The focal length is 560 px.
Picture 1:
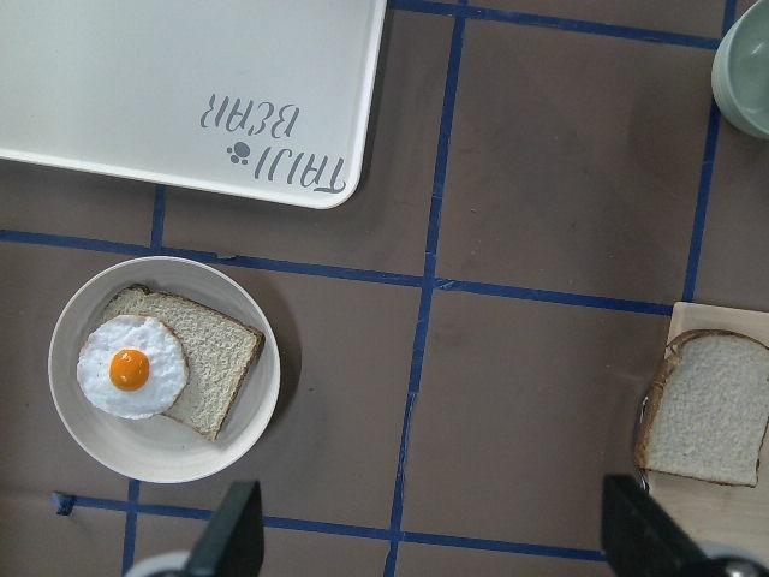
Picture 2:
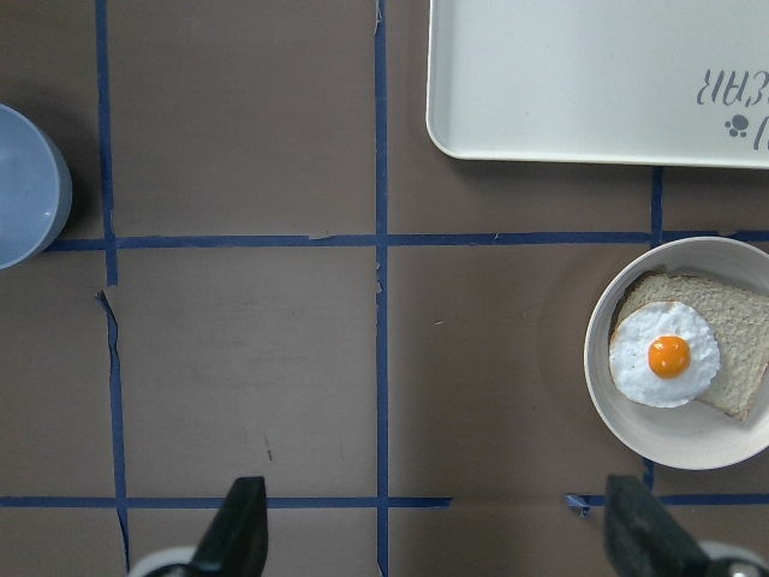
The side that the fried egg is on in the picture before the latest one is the left.
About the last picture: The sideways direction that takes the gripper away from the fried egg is left.
